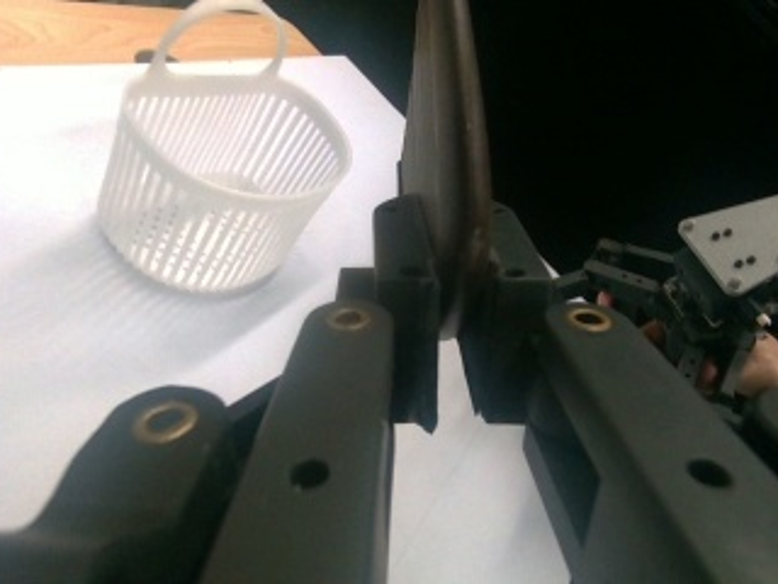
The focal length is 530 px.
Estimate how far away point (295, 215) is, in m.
0.295
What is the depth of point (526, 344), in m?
0.087
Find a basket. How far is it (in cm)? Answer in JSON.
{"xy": [229, 152], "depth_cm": 36.5}
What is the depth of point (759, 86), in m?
0.987
